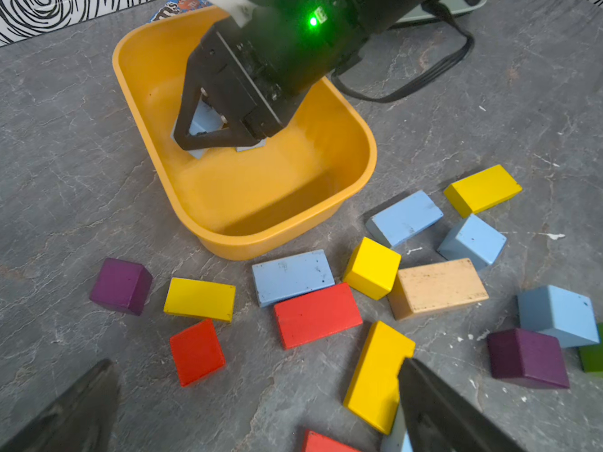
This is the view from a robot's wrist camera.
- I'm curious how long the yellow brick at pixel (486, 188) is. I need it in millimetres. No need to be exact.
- It measures roughly 64 mm.
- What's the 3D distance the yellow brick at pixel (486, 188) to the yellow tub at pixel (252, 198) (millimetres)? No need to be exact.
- I get 217 mm.
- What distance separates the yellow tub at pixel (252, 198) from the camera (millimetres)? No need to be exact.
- I'd say 281 mm.
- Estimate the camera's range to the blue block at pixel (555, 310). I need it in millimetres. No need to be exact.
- 213 mm, roughly.
